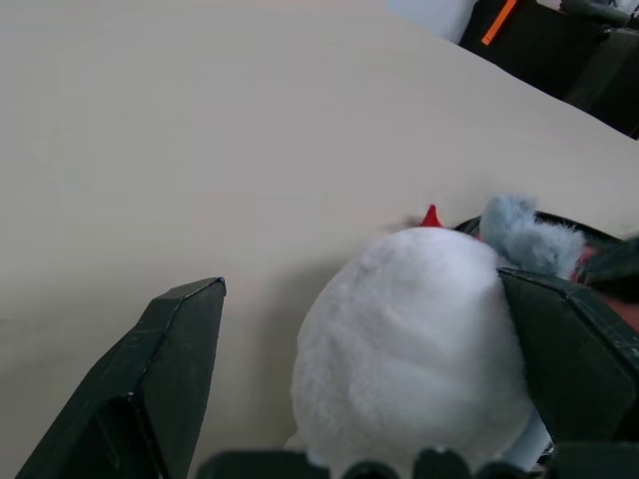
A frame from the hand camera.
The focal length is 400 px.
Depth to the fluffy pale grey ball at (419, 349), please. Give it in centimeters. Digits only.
9.0
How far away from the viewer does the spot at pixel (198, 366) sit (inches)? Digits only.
3.3
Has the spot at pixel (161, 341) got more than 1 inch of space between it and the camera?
Yes.
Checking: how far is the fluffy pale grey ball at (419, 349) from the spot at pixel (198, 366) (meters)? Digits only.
0.049
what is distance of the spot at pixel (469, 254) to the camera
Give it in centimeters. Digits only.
10.4
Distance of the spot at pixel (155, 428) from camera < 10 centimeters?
Yes.
